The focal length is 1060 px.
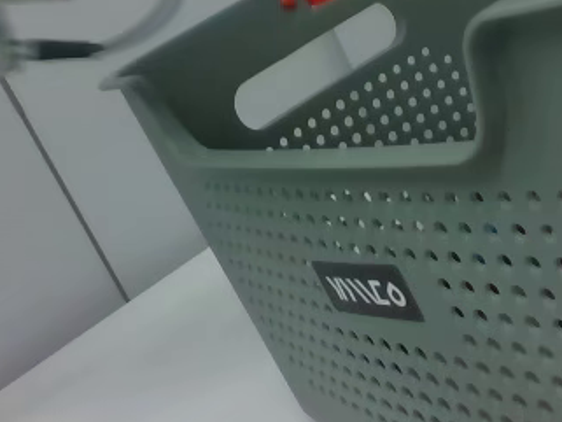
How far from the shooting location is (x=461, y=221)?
30.8 centimetres

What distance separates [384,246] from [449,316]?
0.099ft

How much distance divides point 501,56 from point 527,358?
0.11m

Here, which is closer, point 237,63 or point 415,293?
point 415,293

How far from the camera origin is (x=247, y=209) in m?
0.42

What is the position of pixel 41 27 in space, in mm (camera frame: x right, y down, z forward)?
(-189, -145, 825)

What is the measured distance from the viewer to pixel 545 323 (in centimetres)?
30.8

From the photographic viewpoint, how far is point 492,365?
340mm

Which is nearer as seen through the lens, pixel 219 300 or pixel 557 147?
pixel 557 147

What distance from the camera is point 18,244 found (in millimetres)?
835

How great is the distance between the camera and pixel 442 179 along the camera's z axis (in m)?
0.30

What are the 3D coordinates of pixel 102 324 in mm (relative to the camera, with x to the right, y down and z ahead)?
(-137, 87, 819)

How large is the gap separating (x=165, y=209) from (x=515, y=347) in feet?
1.94

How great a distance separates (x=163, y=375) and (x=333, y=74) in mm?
365

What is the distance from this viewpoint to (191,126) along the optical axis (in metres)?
0.52

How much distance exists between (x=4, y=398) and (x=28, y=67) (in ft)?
0.83

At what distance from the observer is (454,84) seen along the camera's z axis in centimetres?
59.8

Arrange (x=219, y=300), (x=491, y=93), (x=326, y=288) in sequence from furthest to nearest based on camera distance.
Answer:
(x=219, y=300)
(x=326, y=288)
(x=491, y=93)

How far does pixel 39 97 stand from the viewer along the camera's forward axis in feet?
2.73

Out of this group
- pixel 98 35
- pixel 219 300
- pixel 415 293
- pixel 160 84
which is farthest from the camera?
pixel 98 35

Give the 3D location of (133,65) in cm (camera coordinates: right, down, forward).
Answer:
(-7.0, -7.0, 50.2)

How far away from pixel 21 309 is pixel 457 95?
0.41 m
